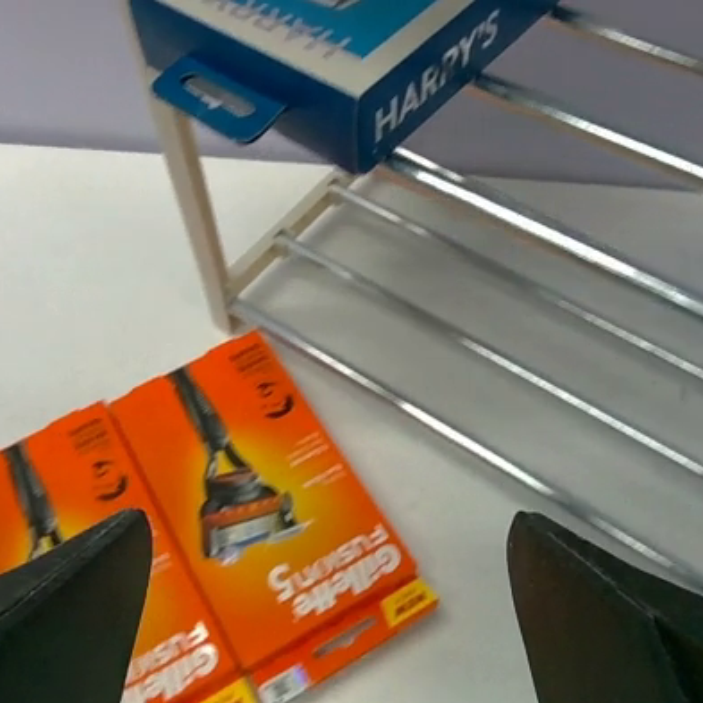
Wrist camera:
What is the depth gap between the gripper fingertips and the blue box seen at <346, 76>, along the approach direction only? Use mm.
The blue box seen at <346, 76> lies ahead of the gripper tips, along the gripper axis, by 153 mm.
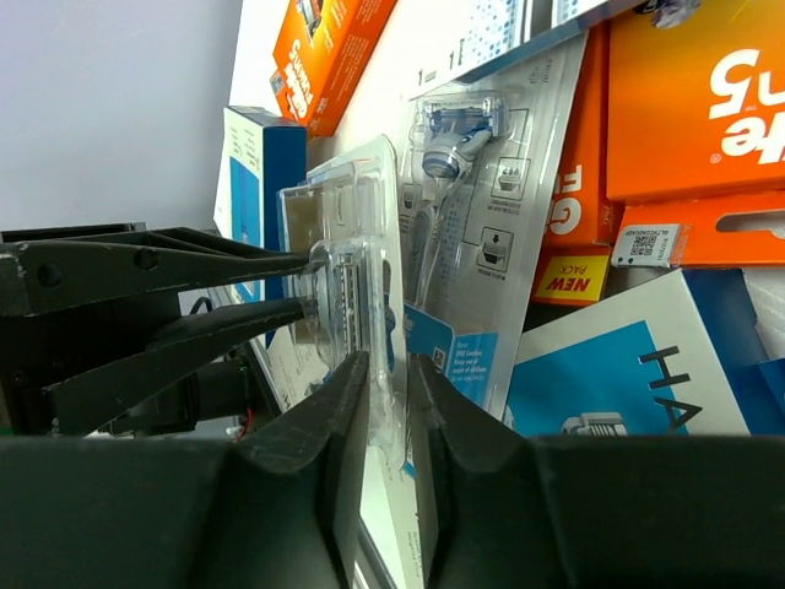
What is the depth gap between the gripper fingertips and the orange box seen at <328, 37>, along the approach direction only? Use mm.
The orange box seen at <328, 37> lies ahead of the gripper tips, along the gripper axis, by 262 mm.
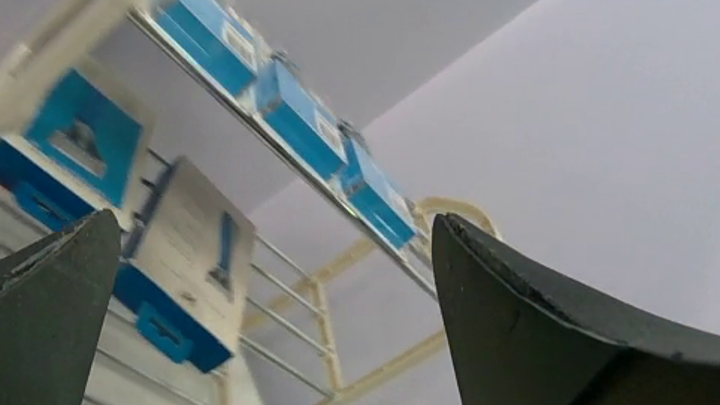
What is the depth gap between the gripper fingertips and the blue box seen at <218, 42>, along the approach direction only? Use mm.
The blue box seen at <218, 42> lies ahead of the gripper tips, along the gripper axis, by 216 mm.
